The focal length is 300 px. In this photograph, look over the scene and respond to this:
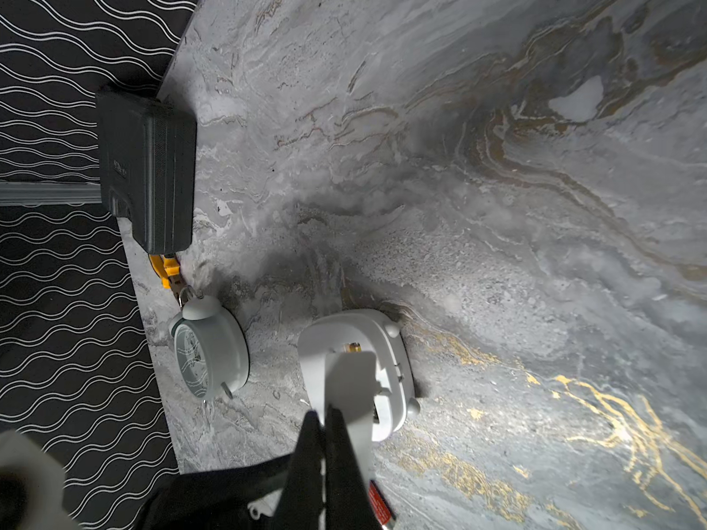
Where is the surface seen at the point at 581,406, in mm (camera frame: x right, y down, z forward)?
(129, 75, 183)

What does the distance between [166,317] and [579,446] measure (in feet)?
2.042

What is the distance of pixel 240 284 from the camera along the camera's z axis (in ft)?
1.241

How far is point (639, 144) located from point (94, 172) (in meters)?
0.904

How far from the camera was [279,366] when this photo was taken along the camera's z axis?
1.158 ft

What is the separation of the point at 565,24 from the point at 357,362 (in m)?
0.191

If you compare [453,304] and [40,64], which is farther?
[40,64]

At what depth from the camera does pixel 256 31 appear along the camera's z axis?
0.292 metres

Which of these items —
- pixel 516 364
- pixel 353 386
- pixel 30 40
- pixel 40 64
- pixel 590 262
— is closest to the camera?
pixel 353 386

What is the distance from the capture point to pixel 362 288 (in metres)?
0.261

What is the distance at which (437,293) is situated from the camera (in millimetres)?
222

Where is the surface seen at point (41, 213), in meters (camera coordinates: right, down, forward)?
(-0.720, -0.110, 0.616)

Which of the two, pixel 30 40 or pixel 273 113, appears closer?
pixel 273 113

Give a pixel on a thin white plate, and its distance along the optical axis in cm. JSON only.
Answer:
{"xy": [350, 381], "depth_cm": 9.5}

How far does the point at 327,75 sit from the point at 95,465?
835mm

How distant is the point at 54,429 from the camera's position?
555 mm

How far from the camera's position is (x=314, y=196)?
279 mm

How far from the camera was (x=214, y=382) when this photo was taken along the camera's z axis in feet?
1.177
